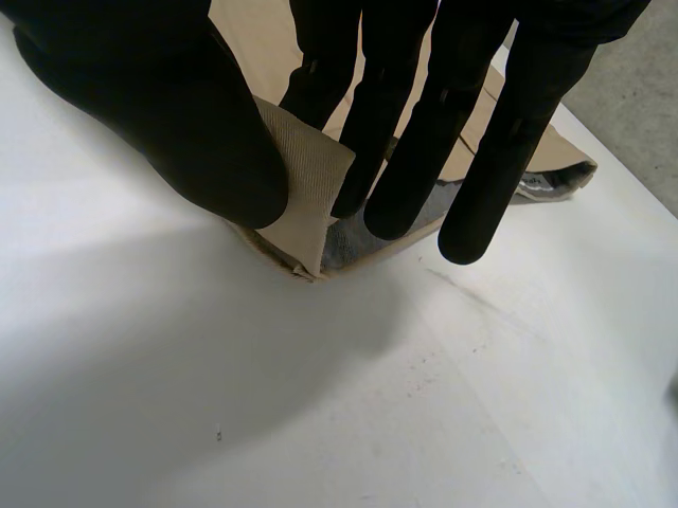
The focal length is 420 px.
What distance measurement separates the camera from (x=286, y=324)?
147 millimetres

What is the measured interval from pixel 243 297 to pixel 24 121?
98 millimetres

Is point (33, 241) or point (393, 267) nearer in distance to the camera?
point (33, 241)

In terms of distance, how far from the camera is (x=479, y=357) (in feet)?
0.609

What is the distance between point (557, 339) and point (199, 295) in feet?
0.623

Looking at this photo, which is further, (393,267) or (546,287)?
(546,287)

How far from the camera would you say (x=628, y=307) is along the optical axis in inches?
11.50

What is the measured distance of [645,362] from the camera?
25.7 cm

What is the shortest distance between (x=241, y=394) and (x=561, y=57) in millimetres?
122

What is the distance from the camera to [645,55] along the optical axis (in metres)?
0.533

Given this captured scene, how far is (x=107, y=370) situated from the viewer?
111 millimetres

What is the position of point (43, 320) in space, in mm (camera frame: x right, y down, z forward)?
(-78, 19, 110)

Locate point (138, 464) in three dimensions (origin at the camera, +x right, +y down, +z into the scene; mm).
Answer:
(-48, 52, 101)

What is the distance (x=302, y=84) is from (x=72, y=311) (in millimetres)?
97

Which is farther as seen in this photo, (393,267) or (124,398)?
(393,267)

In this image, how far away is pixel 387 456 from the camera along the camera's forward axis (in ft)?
0.441

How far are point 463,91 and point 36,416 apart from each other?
0.142 meters

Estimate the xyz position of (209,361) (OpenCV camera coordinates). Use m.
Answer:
(-0.038, 0.033, 0.125)

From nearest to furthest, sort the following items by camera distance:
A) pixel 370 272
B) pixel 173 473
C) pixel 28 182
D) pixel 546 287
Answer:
pixel 173 473 < pixel 28 182 < pixel 370 272 < pixel 546 287

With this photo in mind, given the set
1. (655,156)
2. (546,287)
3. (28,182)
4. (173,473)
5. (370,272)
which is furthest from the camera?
(655,156)

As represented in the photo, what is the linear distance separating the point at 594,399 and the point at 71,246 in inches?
9.43

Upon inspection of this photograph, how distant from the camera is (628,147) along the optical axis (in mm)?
565

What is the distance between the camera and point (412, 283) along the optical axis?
19.4 centimetres
